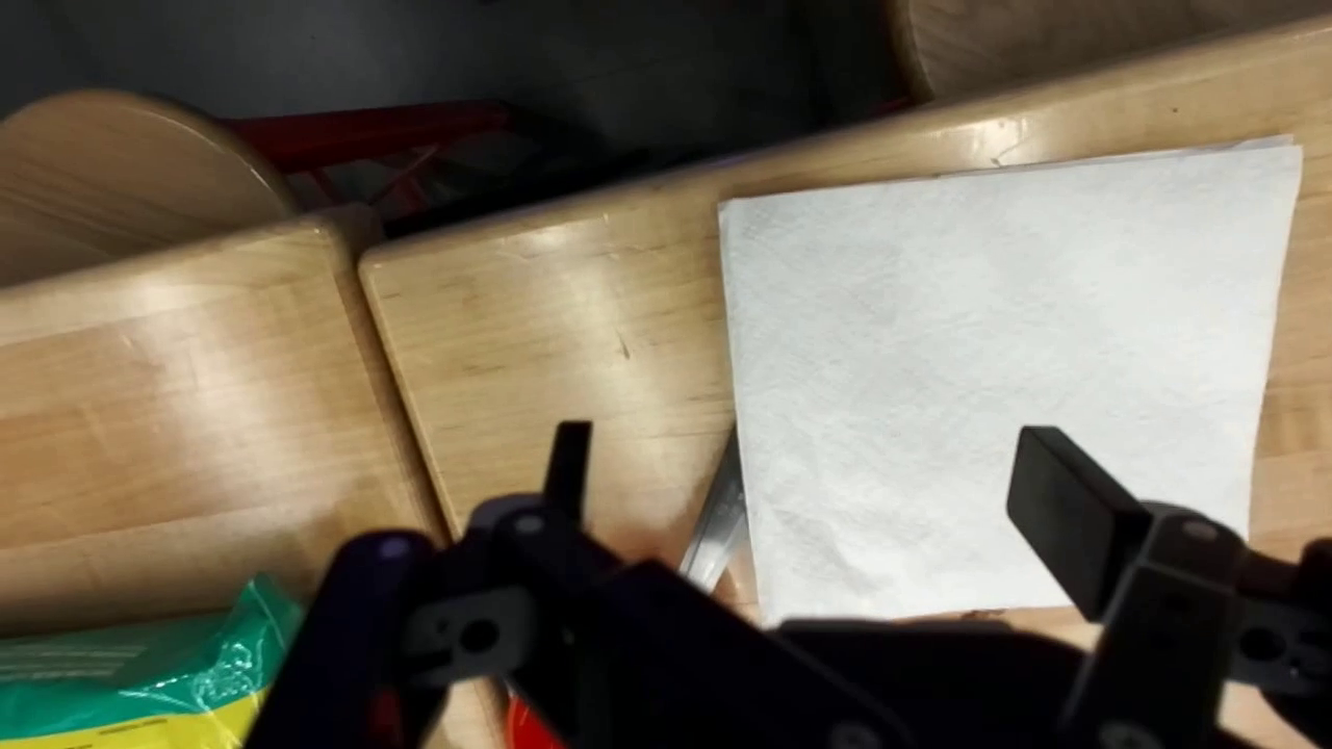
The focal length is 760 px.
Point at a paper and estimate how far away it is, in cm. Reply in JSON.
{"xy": [969, 305], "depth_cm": 23.3}
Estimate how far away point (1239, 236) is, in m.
0.223
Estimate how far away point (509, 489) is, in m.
0.273
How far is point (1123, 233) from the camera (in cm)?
22.4
